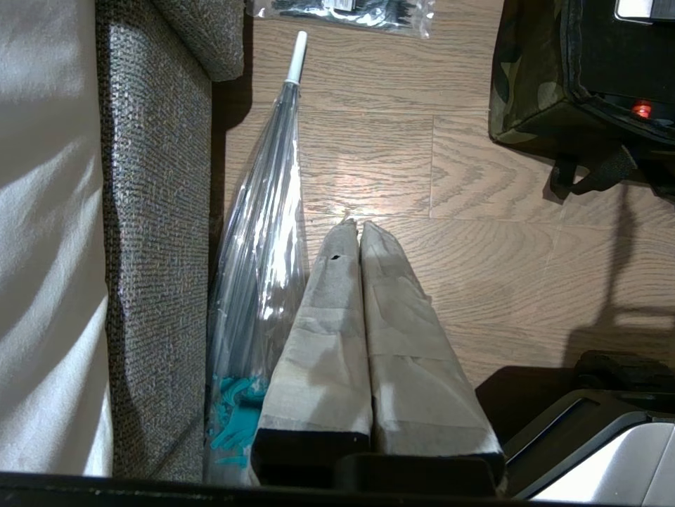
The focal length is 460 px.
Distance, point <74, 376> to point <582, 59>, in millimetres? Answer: roughly 489 mm
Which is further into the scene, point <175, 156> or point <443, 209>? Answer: Point <443, 209>, I'd say.
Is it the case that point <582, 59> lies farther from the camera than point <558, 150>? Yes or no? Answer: no
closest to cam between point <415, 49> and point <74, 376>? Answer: It looks like point <74, 376> is nearer.
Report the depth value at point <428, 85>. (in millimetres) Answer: 600 mm.
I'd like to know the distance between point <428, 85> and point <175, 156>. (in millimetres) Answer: Approximately 373 mm.
